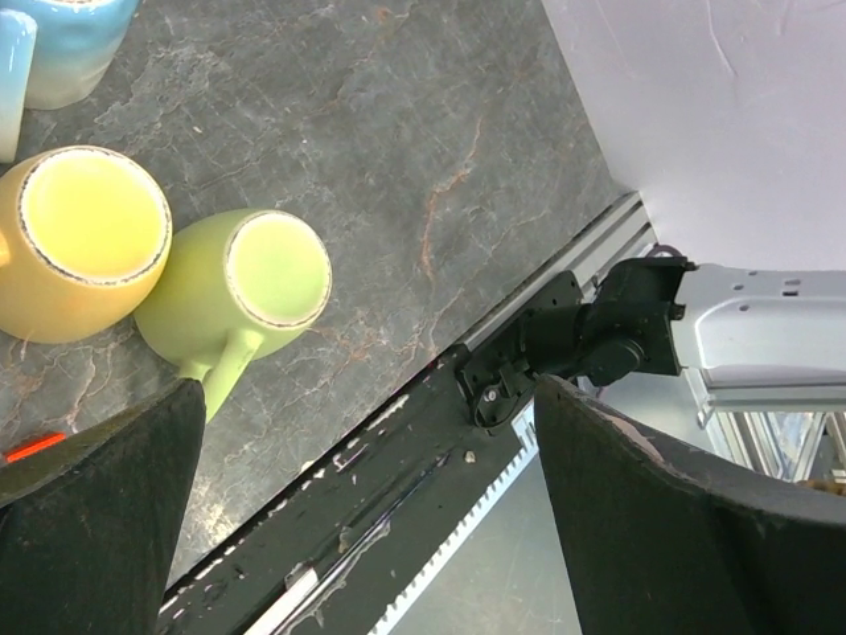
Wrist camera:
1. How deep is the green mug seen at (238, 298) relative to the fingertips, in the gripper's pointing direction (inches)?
3.4
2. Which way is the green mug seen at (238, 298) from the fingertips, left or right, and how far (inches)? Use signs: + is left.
2.3
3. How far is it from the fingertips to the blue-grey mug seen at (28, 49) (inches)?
8.4
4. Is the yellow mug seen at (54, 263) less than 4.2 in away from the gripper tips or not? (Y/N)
N
